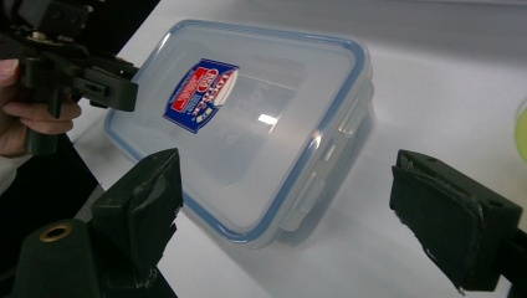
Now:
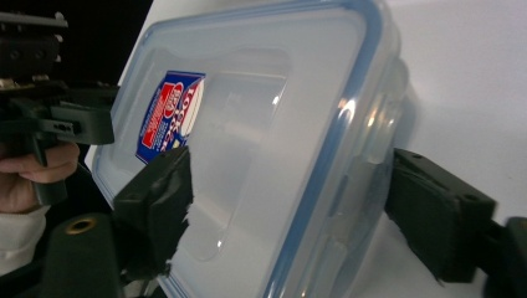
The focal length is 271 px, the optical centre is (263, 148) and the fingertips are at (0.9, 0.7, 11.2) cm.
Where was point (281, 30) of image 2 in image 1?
[302, 49]
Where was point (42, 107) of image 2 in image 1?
[76, 67]
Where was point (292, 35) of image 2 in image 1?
[309, 53]
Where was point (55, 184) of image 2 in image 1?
[50, 137]
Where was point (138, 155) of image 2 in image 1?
[166, 116]
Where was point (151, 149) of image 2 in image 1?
[181, 113]
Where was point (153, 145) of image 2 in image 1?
[184, 110]
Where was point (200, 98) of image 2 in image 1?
[234, 82]
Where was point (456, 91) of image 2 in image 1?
[399, 115]
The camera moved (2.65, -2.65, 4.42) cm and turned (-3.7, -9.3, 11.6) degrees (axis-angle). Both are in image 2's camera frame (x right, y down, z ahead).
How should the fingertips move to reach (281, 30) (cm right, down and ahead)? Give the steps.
Match in image 1: (302, 49)
Lens distortion: small
Without the rotation = (302, 49) rotated by (3.7, 9.3, -11.6) degrees = (326, 14)
Shift in x = 326 − 281 = 45 px
Pixels from centre = 326 − 263 = 63 px
Depth = (focal length × move right − pixels from centre × move ahead) / shift = (271 × 2.65 − 63 × 4.42) / 45 = (718.15 − 278.46) / 45 = 439.69 / 45 = 9.8 cm
Right of the camera = (x − centre x) × depth / focal length = (281 − 263) × 9.8 / 271 = 0.7 cm
Down from the camera = (y − centre y) × depth / focal length = (30 − 148) × 9.8 / 271 = -4.3 cm
Offset = (right, down, depth) − fingertips = (0.7, -4.3, 9.8) − (0.9, 0.7, 11.2) = (-0.2, -5.0, -1.4) cm
Is that point where the fingertips would close? no
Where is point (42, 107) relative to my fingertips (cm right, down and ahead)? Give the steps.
Match in image 1: (76, 67)
Lens distortion: small
Without the rotation = (76, 67) rotated by (3.7, 9.3, -11.6) degrees = (120, 89)
Shift in x = 120 − 42 = 78 px
Pixels from centre = 120 − 263 = -143 px
Depth = (focal length × move right − pixels from centre × move ahead) / shift = (271 × 2.65 − (-143) × 4.42) / 78 = (718.15 − (-632.06)) / 78 = 1350.21 / 78 = 17.3 cm
Right of the camera = (x − centre x) × depth / focal length = (42 − 263) × 17.3 / 271 = -14.1 cm
Down from the camera = (y − centre y) × depth / focal length = (107 − 148) × 17.3 / 271 = -2.6 cm
Offset = (right, down, depth) − fingertips = (-14.1, -2.6, 17.3) − (0.9, 0.7, 11.2) = (-15.0, -3.3, 6.1) cm
Is that point where the fingertips would close? no
